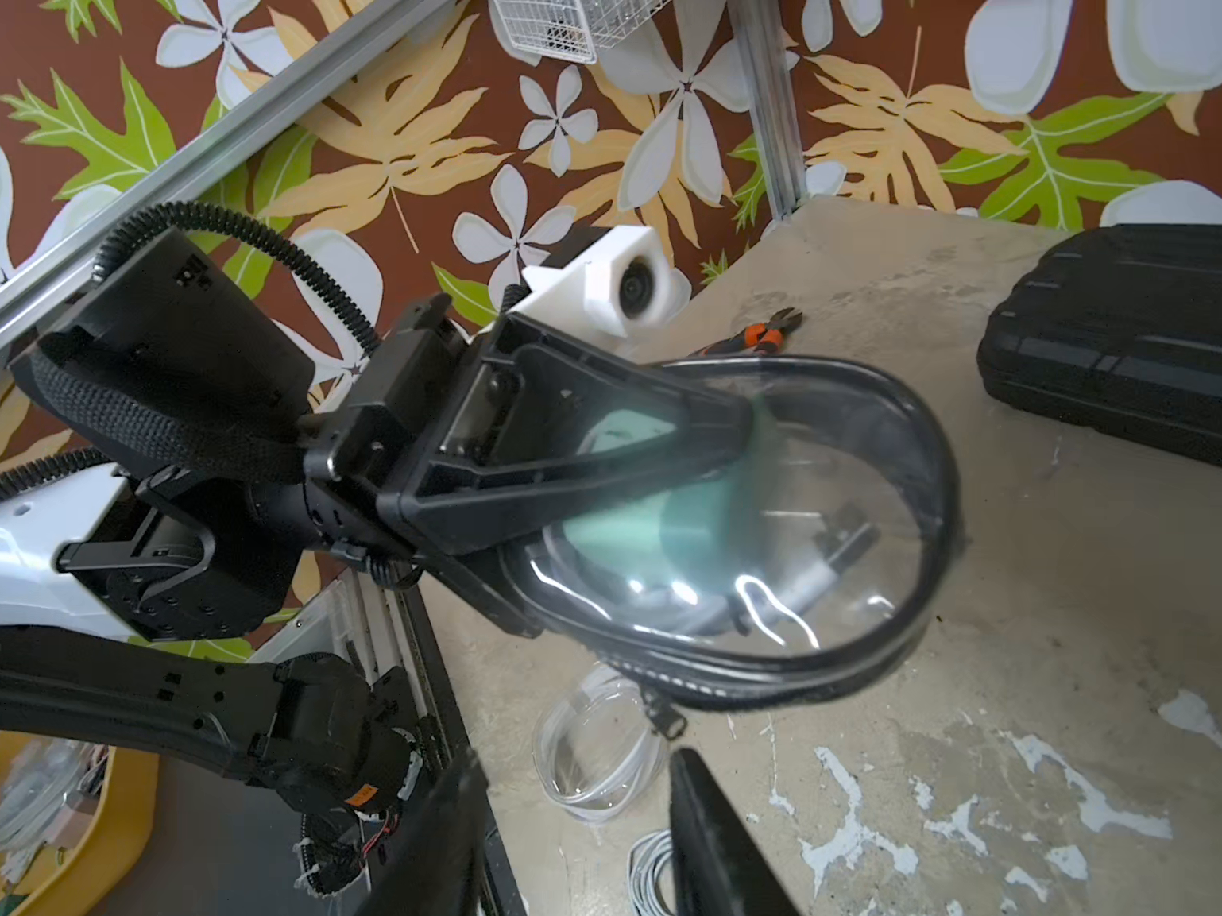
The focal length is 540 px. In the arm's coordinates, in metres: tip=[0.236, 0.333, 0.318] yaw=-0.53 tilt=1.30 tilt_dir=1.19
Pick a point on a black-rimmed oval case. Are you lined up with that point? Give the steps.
Black-rimmed oval case: at (842, 579)
Going straight down, the gripper lands: below the picture
Gap right in the picture ≈ 0.053 m
Gap up in the picture ≈ 0.028 m
Picture right, in the arm's axes = (cos(yaw), sin(yaw)) = (cos(-0.53), sin(-0.53)) = (0.863, -0.506)
Picture up, in the arm's axes = (-sin(yaw), cos(yaw)) = (0.506, 0.863)
Move = gap right × picture right + gap up × picture up = 0.053 × (0.863, -0.506) + 0.028 × (0.506, 0.863) = (0.060, -0.003) m
New position = tip + move = (0.236, 0.333) + (0.060, -0.003) = (0.296, 0.330) m
Distance to move = √(0.060² + (-0.003)²) = 0.060 m
Lined up (within 0.02 m)? 0.060 ≥ 0.02, so no
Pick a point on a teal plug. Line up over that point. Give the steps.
Teal plug: at (636, 511)
Going straight down, the gripper lands: below the picture
Gap right in the picture ≈ 0.017 m
Gap up in the picture ≈ 0.052 m
Picture right, in the arm's axes = (cos(yaw), sin(yaw)) = (cos(-0.53), sin(-0.53)) = (0.863, -0.506)
Picture up, in the arm's axes = (-sin(yaw), cos(yaw)) = (0.506, 0.863)
Move = gap right × picture right + gap up × picture up = 0.017 × (0.863, -0.506) + 0.052 × (0.506, 0.863) = (0.041, 0.036) m
New position = tip + move = (0.236, 0.333) + (0.041, 0.036) = (0.277, 0.369) m
Distance to move = √(0.041² + 0.036²) = 0.055 m
Already lined up (within 0.02 m)? 0.055 ≥ 0.02, so no
